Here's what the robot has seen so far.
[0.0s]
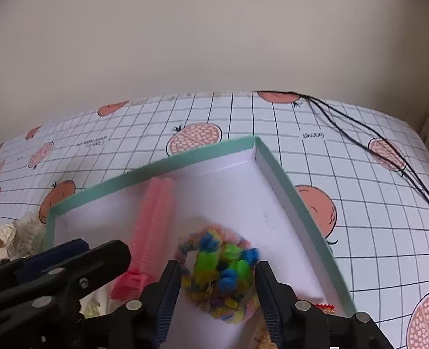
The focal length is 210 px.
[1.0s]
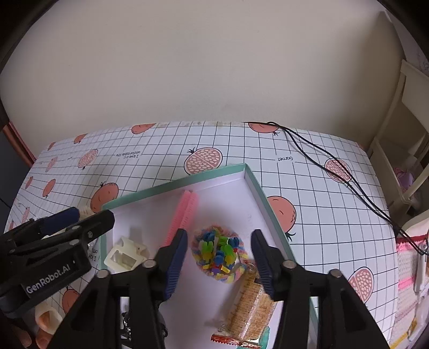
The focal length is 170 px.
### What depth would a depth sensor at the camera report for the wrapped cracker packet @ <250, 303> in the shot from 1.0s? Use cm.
13.3

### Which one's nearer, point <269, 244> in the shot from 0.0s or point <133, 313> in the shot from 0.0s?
point <133, 313> in the shot from 0.0s

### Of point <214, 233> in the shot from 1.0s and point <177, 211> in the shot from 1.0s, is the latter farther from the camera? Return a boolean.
true

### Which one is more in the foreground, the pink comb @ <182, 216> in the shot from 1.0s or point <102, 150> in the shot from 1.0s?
pink comb @ <182, 216> in the shot from 1.0s

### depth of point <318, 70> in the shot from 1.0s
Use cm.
24.0

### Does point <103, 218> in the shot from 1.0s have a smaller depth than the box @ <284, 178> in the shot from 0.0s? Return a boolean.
true

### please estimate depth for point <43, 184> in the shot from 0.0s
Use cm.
24.8

